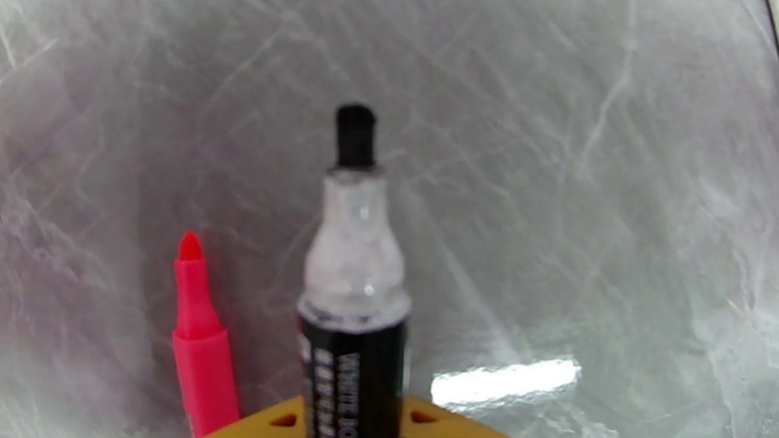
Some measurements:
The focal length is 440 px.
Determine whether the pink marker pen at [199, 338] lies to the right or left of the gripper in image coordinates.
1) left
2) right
1)
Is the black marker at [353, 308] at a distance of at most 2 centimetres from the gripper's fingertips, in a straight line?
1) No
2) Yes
1)
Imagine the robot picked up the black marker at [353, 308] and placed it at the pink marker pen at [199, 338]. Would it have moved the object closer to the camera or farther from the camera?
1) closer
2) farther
2)
